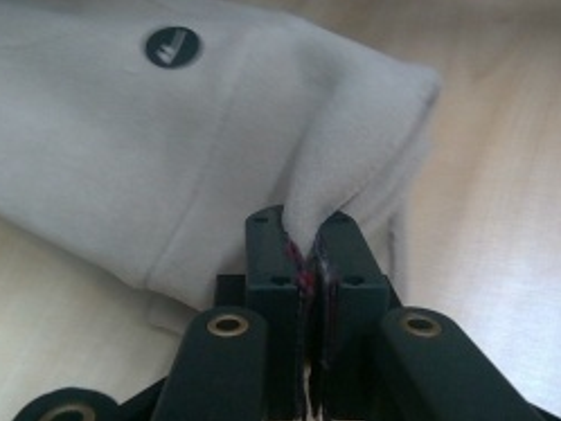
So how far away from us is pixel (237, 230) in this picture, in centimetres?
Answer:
Roughly 11.7 cm
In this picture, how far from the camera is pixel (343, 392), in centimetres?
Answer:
Roughly 8.1 cm
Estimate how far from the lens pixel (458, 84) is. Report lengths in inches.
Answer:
Roughly 6.9 in
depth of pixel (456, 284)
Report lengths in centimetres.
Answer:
Roughly 13.9 cm
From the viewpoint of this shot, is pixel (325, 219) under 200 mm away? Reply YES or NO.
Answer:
YES
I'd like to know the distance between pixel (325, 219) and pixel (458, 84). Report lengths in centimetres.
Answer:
Roughly 9.7 cm
